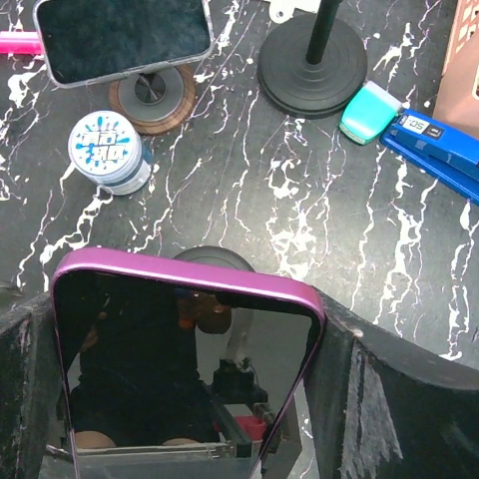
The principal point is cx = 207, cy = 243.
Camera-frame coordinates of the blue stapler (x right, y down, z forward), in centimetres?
(23.5, -7.3, 39.5)
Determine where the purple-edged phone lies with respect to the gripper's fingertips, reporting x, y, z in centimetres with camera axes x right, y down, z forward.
(0.2, 1.8, -2.8)
